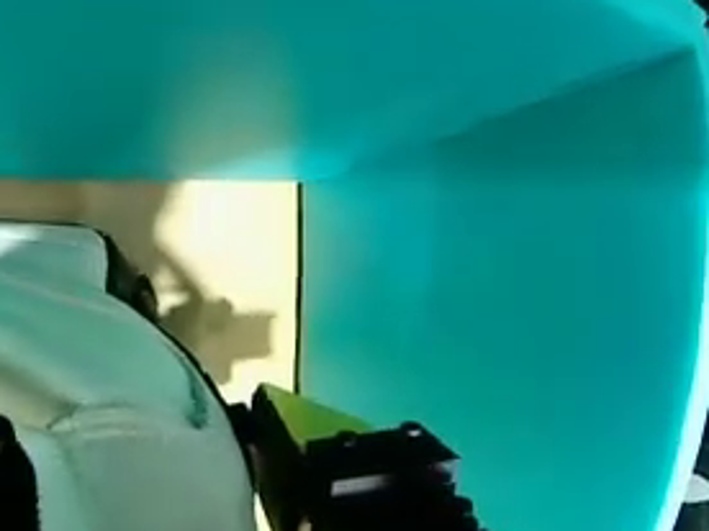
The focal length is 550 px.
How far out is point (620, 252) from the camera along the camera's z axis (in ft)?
0.28

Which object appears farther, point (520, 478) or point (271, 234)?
point (271, 234)

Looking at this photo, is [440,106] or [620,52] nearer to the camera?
[620,52]

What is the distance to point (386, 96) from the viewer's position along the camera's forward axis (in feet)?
0.27

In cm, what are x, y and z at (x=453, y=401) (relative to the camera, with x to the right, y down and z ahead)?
(2.4, 3.1, 12.3)

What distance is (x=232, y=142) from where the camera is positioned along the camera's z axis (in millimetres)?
108

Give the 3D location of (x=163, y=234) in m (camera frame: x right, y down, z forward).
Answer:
(-0.057, -0.009, 0.155)

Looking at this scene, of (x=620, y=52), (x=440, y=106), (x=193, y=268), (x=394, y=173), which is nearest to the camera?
(x=620, y=52)

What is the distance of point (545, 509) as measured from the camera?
9.8 centimetres

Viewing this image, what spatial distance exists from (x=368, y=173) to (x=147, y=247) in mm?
68

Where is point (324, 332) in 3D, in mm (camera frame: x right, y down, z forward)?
(-9, 21, 172)

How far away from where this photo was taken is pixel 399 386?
140 millimetres

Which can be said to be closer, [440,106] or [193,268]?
[440,106]

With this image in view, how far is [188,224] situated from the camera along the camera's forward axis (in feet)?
0.52

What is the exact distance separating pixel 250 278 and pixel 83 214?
0.06 metres

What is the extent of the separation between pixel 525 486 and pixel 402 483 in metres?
0.04

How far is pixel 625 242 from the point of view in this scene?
8.5 centimetres

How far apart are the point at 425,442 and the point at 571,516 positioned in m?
0.04

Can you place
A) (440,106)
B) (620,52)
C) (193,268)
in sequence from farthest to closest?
(193,268) → (440,106) → (620,52)

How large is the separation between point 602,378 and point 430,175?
0.06 metres

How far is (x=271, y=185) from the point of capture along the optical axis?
0.17 m

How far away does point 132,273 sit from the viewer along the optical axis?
0.487ft
